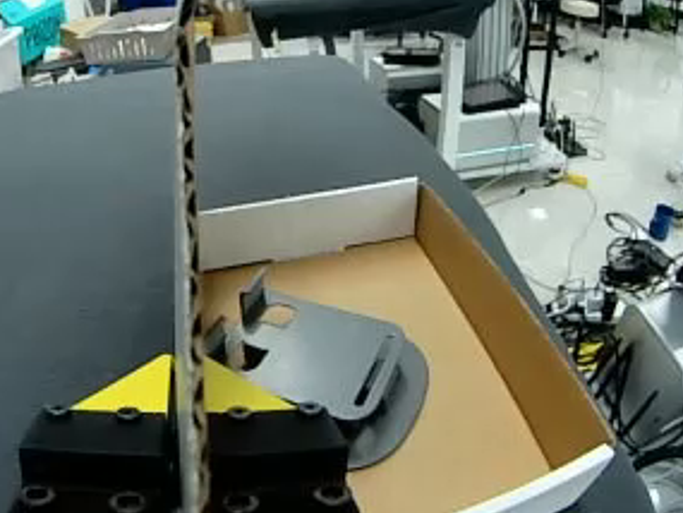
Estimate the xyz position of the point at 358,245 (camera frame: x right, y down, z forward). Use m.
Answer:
(0.010, -0.006, 0.300)

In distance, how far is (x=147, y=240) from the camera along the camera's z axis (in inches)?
11.87

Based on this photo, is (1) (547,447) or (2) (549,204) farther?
(2) (549,204)

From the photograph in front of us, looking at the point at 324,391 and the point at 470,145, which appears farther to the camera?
the point at 470,145

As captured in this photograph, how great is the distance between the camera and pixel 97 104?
50.9 cm

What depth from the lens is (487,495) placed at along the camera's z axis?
17.6 centimetres

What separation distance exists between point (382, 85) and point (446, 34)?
70.0 cm

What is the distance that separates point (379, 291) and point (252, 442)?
19.2cm

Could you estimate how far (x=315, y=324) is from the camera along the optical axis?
216mm

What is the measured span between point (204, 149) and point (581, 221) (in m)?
1.72

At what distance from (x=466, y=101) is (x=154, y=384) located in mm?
1755

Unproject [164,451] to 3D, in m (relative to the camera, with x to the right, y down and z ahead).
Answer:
(-0.027, 0.033, 0.075)

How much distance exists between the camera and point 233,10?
381.6 cm

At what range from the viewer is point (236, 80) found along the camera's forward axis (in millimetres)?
564

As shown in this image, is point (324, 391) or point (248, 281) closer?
point (324, 391)

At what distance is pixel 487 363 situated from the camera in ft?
0.72

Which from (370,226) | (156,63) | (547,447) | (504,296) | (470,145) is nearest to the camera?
(547,447)

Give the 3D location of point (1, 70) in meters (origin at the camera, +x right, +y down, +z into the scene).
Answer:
(-0.897, -0.492, 1.065)

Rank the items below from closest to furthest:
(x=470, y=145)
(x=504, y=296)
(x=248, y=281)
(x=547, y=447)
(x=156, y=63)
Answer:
(x=547, y=447) → (x=504, y=296) → (x=248, y=281) → (x=156, y=63) → (x=470, y=145)

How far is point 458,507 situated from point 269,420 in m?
0.12

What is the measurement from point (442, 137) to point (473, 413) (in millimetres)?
1470

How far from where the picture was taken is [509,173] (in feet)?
6.36

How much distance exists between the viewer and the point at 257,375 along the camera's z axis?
19.3 centimetres
